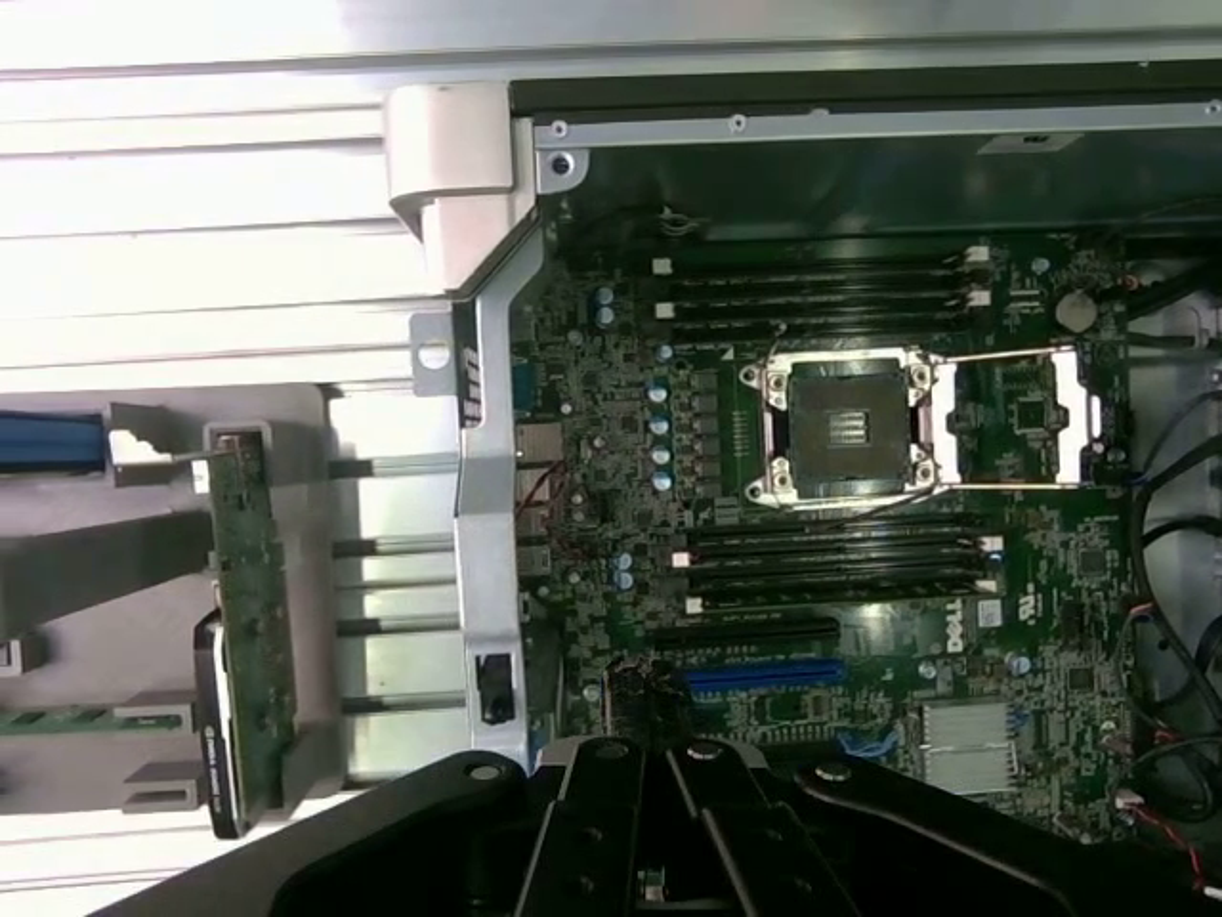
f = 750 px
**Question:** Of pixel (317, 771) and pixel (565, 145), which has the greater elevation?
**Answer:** pixel (565, 145)

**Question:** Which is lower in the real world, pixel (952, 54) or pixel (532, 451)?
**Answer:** pixel (952, 54)

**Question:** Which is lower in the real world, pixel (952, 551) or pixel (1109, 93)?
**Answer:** pixel (952, 551)

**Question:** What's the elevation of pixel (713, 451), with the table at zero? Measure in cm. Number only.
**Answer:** 2.0

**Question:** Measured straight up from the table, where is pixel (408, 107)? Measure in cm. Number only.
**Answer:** 16.5

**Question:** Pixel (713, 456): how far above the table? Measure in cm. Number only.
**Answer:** 1.9

